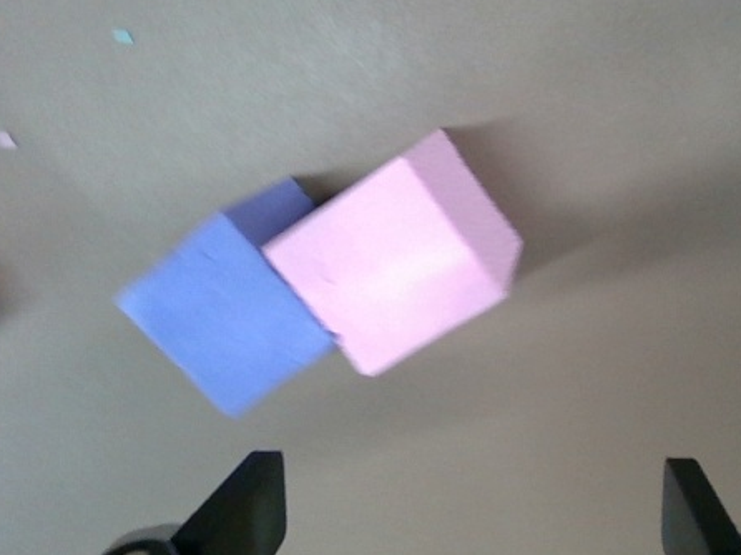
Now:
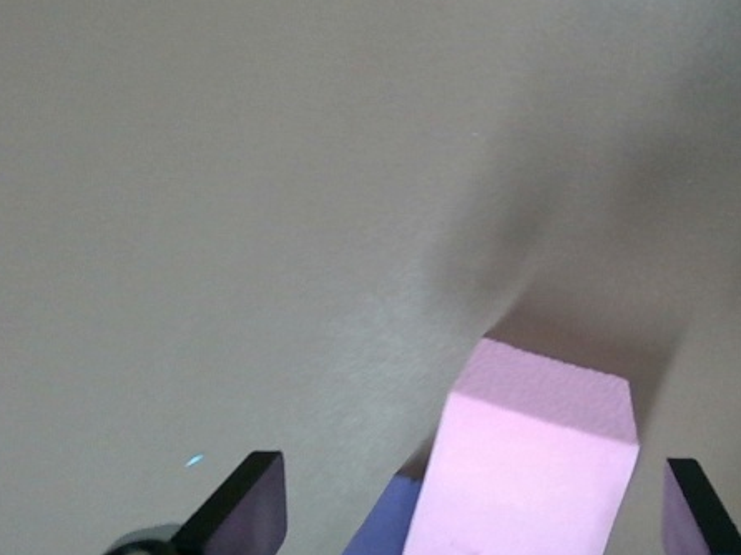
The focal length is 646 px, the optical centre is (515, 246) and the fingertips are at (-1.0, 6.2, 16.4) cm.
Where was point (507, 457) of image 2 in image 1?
[407, 235]
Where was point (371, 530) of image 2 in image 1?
[252, 207]
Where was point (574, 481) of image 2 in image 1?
[441, 285]
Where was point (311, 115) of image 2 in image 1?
out of view
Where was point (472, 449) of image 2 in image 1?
[386, 209]
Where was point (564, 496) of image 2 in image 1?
[426, 289]
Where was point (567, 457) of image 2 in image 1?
[448, 266]
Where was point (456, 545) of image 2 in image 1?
[319, 266]
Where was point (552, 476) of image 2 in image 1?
[428, 270]
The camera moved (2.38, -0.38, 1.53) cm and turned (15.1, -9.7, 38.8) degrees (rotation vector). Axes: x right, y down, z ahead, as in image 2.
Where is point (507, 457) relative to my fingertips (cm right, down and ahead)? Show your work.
In image 1: (407, 235)
Lens distortion: small
Corrected for the turn = (407, 235) rotated by (-15.1, 9.7, -38.8) degrees = (582, 432)
Shift in x = 582 - 507 = 75 px
Pixels from centre = 582 - 515 = 67 px
Depth = (focal length × move right - pixels from centre × move ahead) / shift = (646 × 2.38 - 67 × 1.53) / 75 = (1537.48 - 102.51) / 75 = 1434.97 / 75 = 19.1 cm
Right of the camera = (x - centre x) × depth / focal length = (507 - 515) × 19.1 / 646 = -0.2 cm
Down from the camera = (y - centre y) × depth / focal length = (457 - 246) × 19.1 / 646 = 6.2 cm
Offset = (right, down, depth) - fingertips = (-0.2, 6.2, 19.1) - (-1.0, 6.2, 16.4) = (0.8, 0.0, 2.7) cm
Between the fingers? no
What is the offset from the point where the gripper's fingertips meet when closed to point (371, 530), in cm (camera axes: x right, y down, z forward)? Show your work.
In image 1: (252, 207)
Lens distortion: small
Corrected for the turn = (252, 207) rotated by (-15.1, 9.7, -38.8) degrees = (444, 504)
Shift in x = 444 - 371 = 73 px
Pixels from centre = 444 - 515 = -71 px
Depth = (focal length × move right - pixels from centre × move ahead) / shift = (646 × 2.38 - (-71) × 1.53) / 73 = (1537.48 - (-108.63)) / 73 = 1646.11 / 73 = 22.5 cm
Right of the camera = (x - centre x) × depth / focal length = (371 - 515) × 22.5 / 646 = -5.0 cm
Down from the camera = (y - centre y) × depth / focal length = (530 - 246) × 22.5 / 646 = 9.9 cm
Offset = (right, down, depth) - fingertips = (-5.0, 9.9, 22.5) - (-1.0, 6.2, 16.4) = (-4.0, 3.7, 6.1) cm
Between the fingers? no
